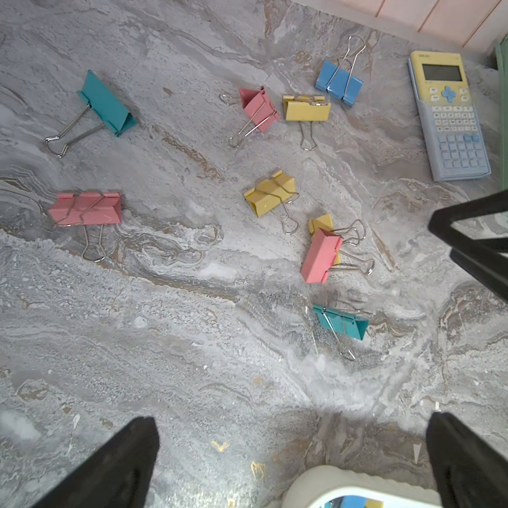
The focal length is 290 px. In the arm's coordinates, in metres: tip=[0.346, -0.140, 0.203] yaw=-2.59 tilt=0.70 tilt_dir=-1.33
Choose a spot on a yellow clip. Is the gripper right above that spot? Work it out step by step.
Yellow clip: pixel (321, 222)
Spot straight below the gripper: (244, 357)
Error right in the picture ≈ 0.075 m
Error up in the picture ≈ 0.126 m
Picture right, in the arm's axes = (cos(yaw), sin(yaw)) = (cos(-2.59), sin(-2.59)) = (-0.852, -0.524)
Picture up, in the arm's axes = (-sin(yaw), cos(yaw)) = (0.524, -0.852)
Move = error right × picture right + error up × picture up = 0.075 × (-0.852, -0.524) + 0.126 × (0.524, -0.852) = (0.002, -0.147) m
Target = tip + move = (0.346, -0.140) + (0.002, -0.147) = (0.348, -0.287) m
Length of the move = √(0.002² + (-0.147)²) = 0.147 m
Lined up (within 0.02 m)? 0.147 ≥ 0.02, so no
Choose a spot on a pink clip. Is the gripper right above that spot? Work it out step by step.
Pink clip: pixel (320, 258)
Spot straight below the gripper: (244, 357)
Error right in the picture ≈ 0.069 m
Error up in the picture ≈ 0.088 m
Picture right, in the arm's axes = (cos(yaw), sin(yaw)) = (cos(-2.59), sin(-2.59)) = (-0.852, -0.524)
Picture up, in the arm's axes = (-sin(yaw), cos(yaw)) = (0.524, -0.852)
Move = error right × picture right + error up × picture up = 0.069 × (-0.852, -0.524) + 0.088 × (0.524, -0.852) = (-0.013, -0.111) m
Target = tip + move = (0.346, -0.140) + (-0.013, -0.111) = (0.333, -0.251) m
Length of the move = √((-0.013)² + (-0.111)²) = 0.112 m
Lined up (within 0.02 m)? 0.112 ≥ 0.02, so no
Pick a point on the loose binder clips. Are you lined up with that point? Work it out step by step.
Loose binder clips: pixel (271, 200)
Spot straight below the gripper: (244, 357)
Error right in the picture ≈ 0.022 m
Error up in the picture ≈ 0.145 m
Picture right, in the arm's axes = (cos(yaw), sin(yaw)) = (cos(-2.59), sin(-2.59)) = (-0.852, -0.524)
Picture up, in the arm's axes = (-sin(yaw), cos(yaw)) = (0.524, -0.852)
Move = error right × picture right + error up × picture up = 0.022 × (-0.852, -0.524) + 0.145 × (0.524, -0.852) = (0.057, -0.135) m
Target = tip + move = (0.346, -0.140) + (0.057, -0.135) = (0.403, -0.275) m
Length of the move = √(0.057² + (-0.135)²) = 0.147 m
Lined up (within 0.02 m)? 0.147 ≥ 0.02, so no
